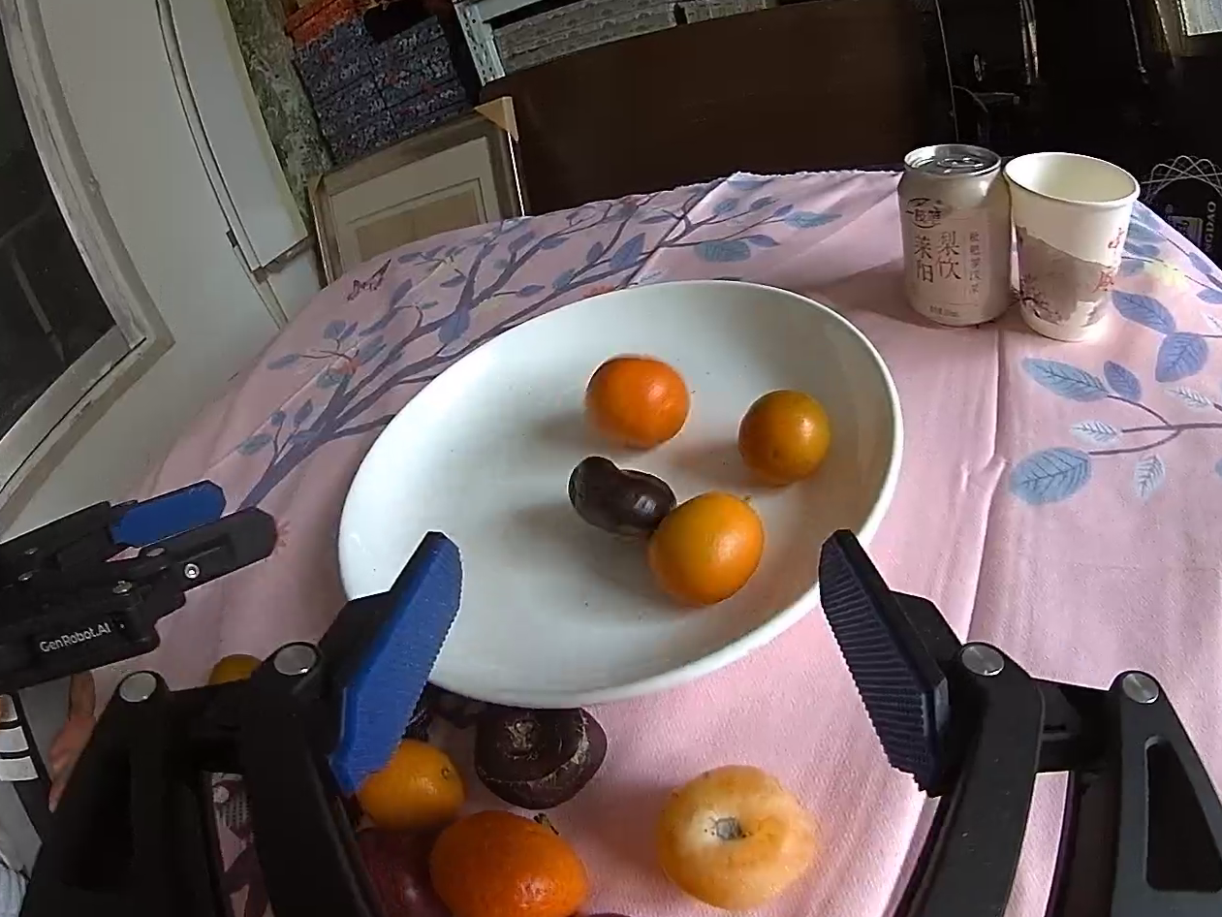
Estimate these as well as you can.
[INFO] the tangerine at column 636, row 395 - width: 4.6 centimetres
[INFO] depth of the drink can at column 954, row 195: 25.6 centimetres
